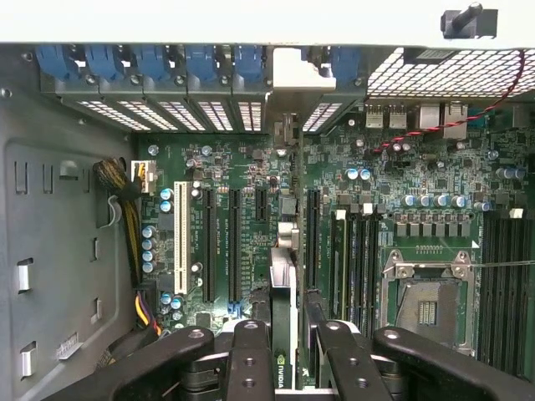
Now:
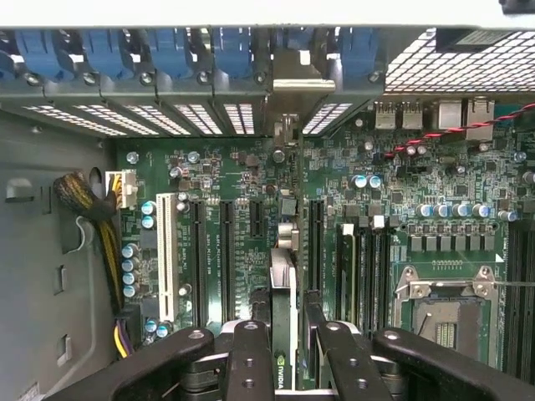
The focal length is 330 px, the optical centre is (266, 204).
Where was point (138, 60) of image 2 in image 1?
[173, 66]
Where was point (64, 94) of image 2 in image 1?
[115, 92]
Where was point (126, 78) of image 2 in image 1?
[164, 80]
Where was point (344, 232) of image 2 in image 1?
[338, 217]
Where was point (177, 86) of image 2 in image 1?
[204, 87]
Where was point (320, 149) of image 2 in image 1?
[318, 145]
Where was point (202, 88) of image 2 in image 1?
[223, 89]
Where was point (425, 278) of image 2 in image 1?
[409, 261]
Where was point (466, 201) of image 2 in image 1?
[446, 193]
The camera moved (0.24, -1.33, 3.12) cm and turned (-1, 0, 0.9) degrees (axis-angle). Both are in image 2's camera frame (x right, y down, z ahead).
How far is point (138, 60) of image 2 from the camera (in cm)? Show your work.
In image 1: (173, 66)
Lens distortion: small
Corrected for the turn = (173, 66) rotated by (1, 0, -0.9) degrees = (170, 61)
Shift in x = 170 - 138 = 32 px
Pixels from centre = 170 - 266 = -96 px
Depth = (focal length · move right - pixels from centre · move ahead) / shift = (330 · 0.24 - (-96) · 3.12) / 32 = (79.2 - (-299.52)) / 32 = 378.72 / 32 = 11.8 cm
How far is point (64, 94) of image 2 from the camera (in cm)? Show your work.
In image 1: (115, 92)
Lens distortion: small
Corrected for the turn = (115, 92) rotated by (1, 0, -0.9) degrees = (112, 88)
Shift in x = 112 - 64 = 48 px
Pixels from centre = 112 - 266 = -154 px
Depth = (focal length · move right - pixels from centre · move ahead) / shift = (330 · 0.24 - (-154) · 3.12) / 48 = (79.2 - (-480.48)) / 48 = 559.68 / 48 = 11.7 cm
